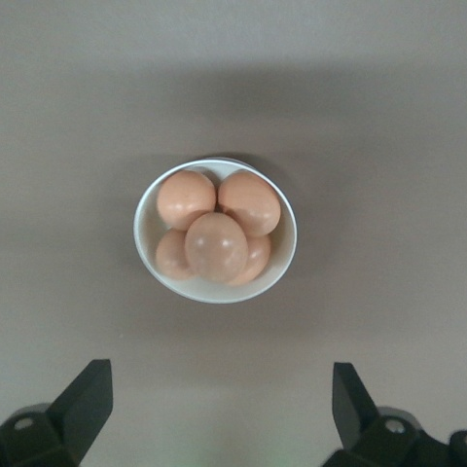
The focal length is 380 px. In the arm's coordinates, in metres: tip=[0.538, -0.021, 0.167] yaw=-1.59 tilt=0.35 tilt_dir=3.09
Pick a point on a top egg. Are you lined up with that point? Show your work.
Top egg: at (216, 246)
Going straight down, the gripper lands at: (234, 253)
Gap right in the picture ≈ -0.012 m
Gap up in the picture ≈ 0.006 m
Picture right, in the arm's axes = (cos(yaw), sin(yaw)) = (cos(-1.59), sin(-1.59)) = (-0.019, -1.000)
Picture up, in the arm's axes = (-sin(yaw), cos(yaw)) = (1.000, -0.019)
Move = gap right · picture right + gap up · picture up = -0.012 · (-0.019, -1.000) + 0.006 · (1.000, -0.019) = (0.006, 0.012) m
New position = tip + move = (0.538, -0.021) + (0.006, 0.012) = (0.544, -0.009) m
Length of the move = √(0.006² + 0.012²) = 0.013 m
Lined up (within 0.02 m)? 0.013 < 0.02, so yes
